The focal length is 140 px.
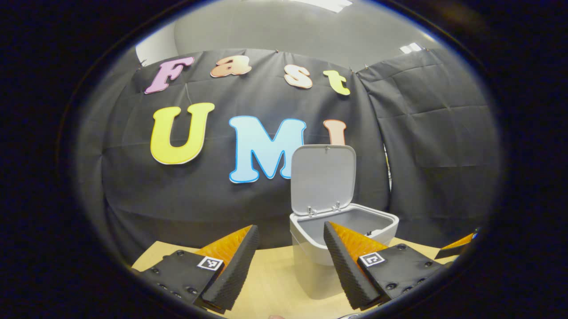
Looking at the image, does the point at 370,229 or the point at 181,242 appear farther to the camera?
the point at 181,242

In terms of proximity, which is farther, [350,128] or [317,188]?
[350,128]

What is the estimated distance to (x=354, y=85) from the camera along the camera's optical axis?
1001 mm

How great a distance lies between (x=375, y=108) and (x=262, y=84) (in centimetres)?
95.2

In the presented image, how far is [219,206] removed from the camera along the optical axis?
21.79 inches

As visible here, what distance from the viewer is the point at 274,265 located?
394 millimetres

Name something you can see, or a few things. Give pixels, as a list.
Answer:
- black cloth wall [444, 133]
- white garbage bin [311, 266]
- wooden desk [270, 279]

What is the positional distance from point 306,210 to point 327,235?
0.775 ft

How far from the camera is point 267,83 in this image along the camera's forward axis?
0.740 metres

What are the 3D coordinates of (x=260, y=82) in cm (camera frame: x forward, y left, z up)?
(72.6, 14.2, 52.3)

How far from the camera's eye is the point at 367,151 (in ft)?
2.931

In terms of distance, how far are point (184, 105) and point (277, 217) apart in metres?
0.819

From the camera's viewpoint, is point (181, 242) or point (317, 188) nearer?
point (317, 188)

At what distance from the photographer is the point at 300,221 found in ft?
1.063

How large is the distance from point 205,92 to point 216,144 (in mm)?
365

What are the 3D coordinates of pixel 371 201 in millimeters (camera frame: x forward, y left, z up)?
(824, -618, -329)

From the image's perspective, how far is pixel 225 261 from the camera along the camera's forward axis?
0.066 metres

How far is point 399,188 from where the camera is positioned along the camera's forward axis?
73.1 cm
